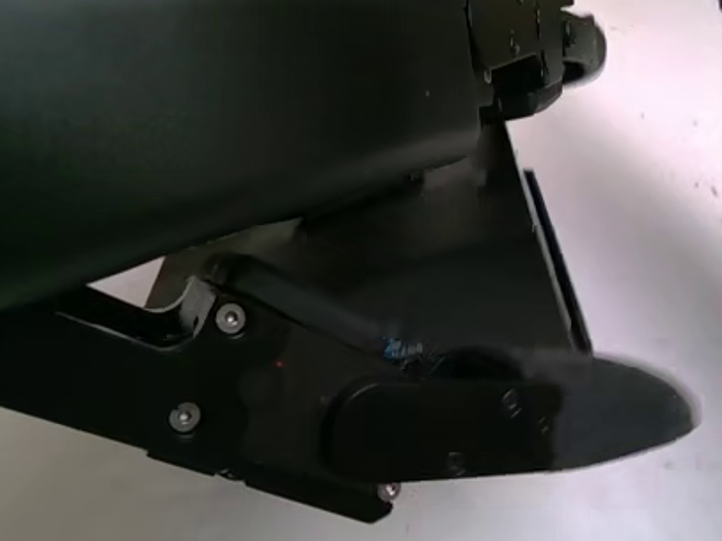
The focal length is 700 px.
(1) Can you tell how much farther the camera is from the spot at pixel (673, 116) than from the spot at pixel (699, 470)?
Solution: 13.1 cm
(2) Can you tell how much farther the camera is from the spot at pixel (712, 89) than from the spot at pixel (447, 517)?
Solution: 16.4 cm
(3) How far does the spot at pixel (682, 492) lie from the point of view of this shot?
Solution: 17.3 cm
